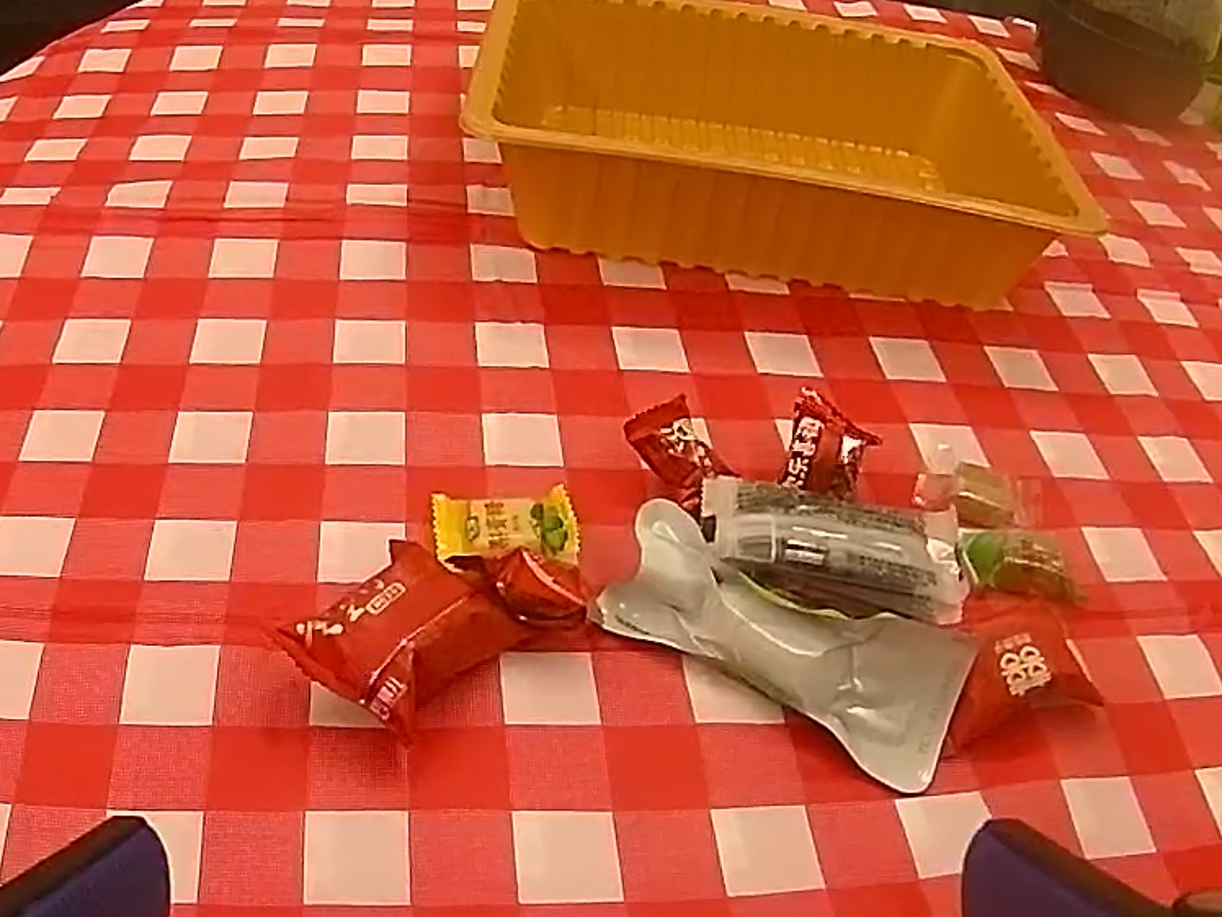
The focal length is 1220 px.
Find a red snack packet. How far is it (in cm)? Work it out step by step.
Location: (414, 623)
Edge pixels: (361, 584), (444, 685)
Span in pixels = sqrt((444 - 361)^2 + (685 - 584)^2) = 131 px
Real span: about 3.7 cm
Distance from the camera = focal length * real span / span in pixels = 1220 * 3.7 / 131 = 34.5 cm
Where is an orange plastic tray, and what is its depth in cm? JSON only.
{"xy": [858, 113], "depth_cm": 63.3}
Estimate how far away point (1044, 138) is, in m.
0.535
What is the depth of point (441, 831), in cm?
31.9
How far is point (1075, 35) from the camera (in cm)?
72.4
